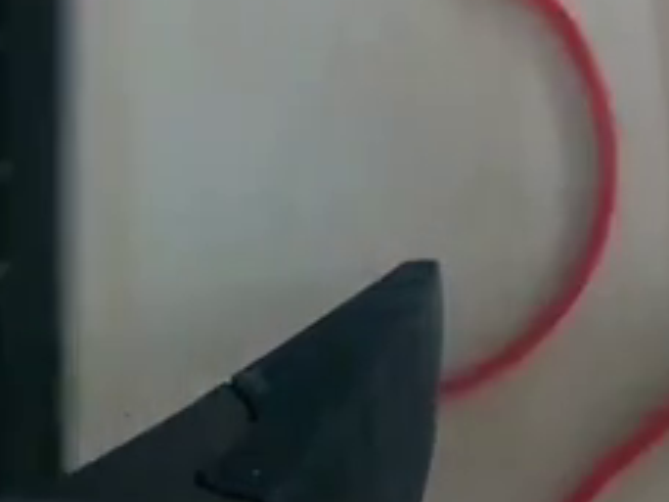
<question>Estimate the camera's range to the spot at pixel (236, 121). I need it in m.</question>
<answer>0.12</answer>
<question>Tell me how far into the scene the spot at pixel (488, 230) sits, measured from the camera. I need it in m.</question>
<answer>0.11</answer>
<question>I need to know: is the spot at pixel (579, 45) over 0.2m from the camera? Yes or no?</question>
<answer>no</answer>
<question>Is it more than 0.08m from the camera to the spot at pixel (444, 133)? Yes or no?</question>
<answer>yes</answer>
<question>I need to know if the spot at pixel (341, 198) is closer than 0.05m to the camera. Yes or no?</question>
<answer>no</answer>
